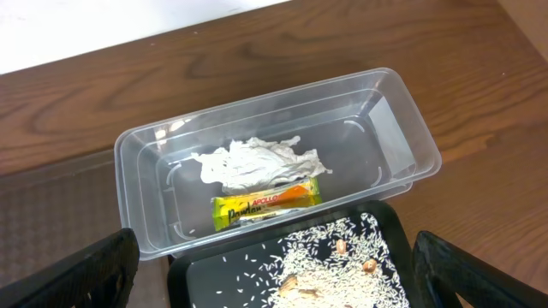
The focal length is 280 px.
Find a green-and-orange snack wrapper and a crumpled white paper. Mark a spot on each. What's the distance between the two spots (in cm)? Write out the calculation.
Green-and-orange snack wrapper: at (267, 204), depth ≈ 34.4 cm
Crumpled white paper: at (258, 165), depth ≈ 36.2 cm
Offset in the image plane ≈ 4.8 cm
Depth offset = 36.2 - 34.4 = 1.8 cm
Straight-line distance = √(offset in the image plane² + depth offset²) = √(4.8² + 1.8²) = 5.1 cm
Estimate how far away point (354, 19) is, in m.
0.484
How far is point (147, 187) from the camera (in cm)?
31.1
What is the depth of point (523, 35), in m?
0.483
